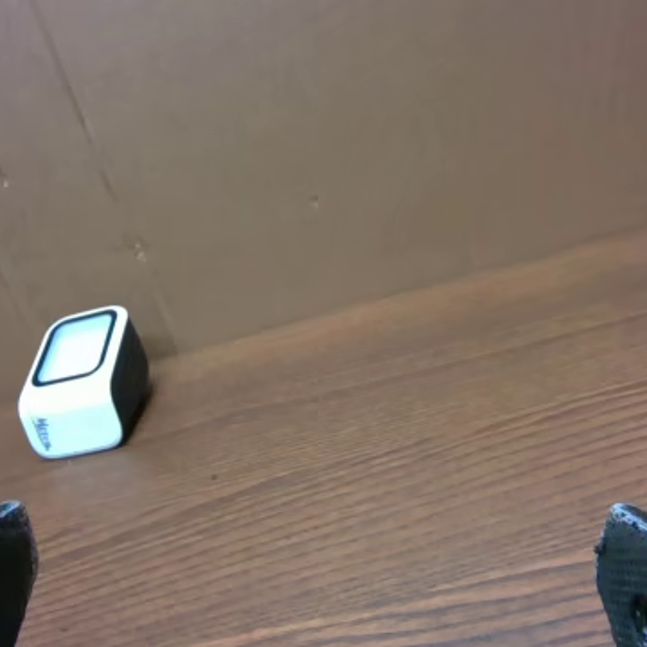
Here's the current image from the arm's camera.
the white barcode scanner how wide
Approx. 11.6 cm.
